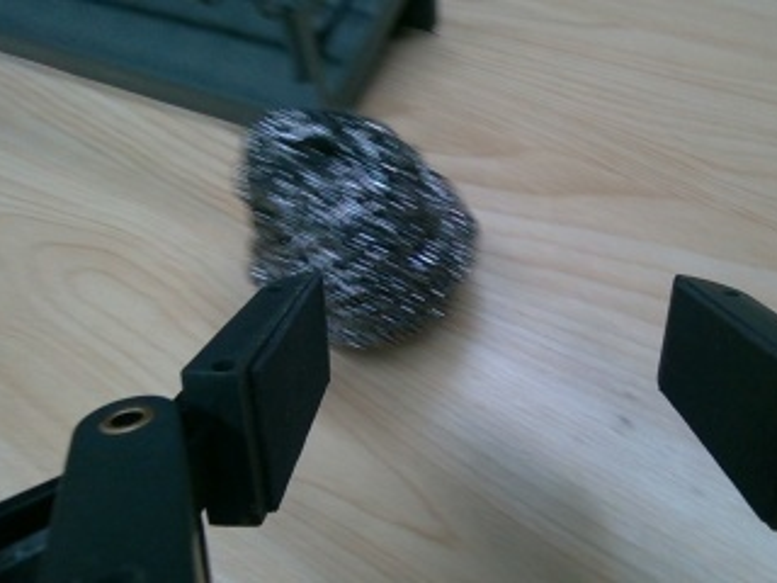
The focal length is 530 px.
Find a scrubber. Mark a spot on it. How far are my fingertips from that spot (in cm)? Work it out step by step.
Where the fingertips would meet: pixel (492, 322), depth ≈ 11.2 cm
Scrubber: pixel (355, 224), depth ≈ 13.3 cm
Forward = object depth - fingertip depth = 13.3 - 11.2 = 2.1 cm
Right of the fingertips ≈ -3.3 cm
Down from the fingertips ≈ -2.3 cm
Total distance = √(forward² + right² + down²) = √(2.1² + (-3.3)² + (-2.3)²) = 4.5 cm
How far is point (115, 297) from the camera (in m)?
0.17
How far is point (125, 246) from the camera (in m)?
0.18
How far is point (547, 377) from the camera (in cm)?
14.9
